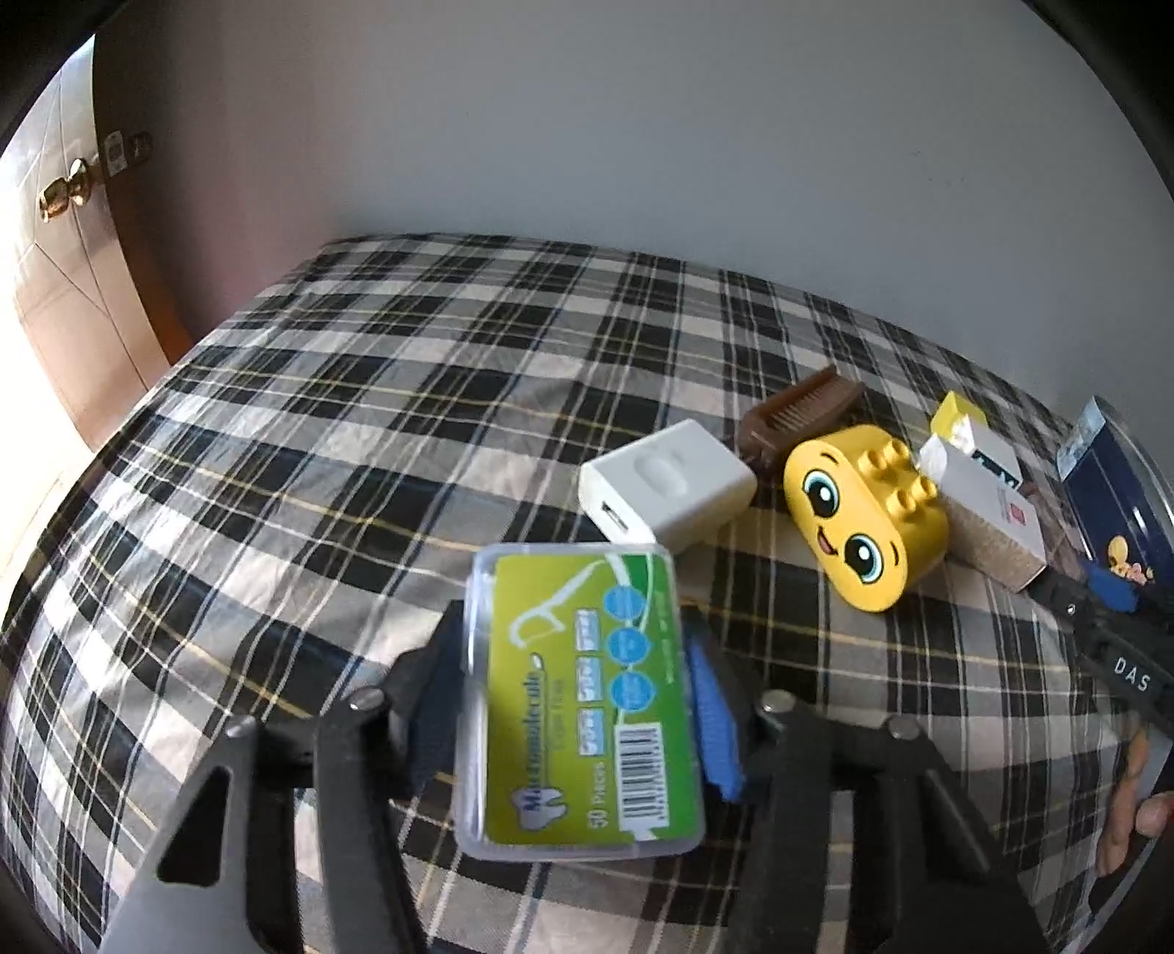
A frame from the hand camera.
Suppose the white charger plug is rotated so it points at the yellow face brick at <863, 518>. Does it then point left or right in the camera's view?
Right.
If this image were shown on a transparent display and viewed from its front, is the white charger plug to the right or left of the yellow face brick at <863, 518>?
Left.
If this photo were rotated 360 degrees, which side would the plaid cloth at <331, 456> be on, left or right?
Left.
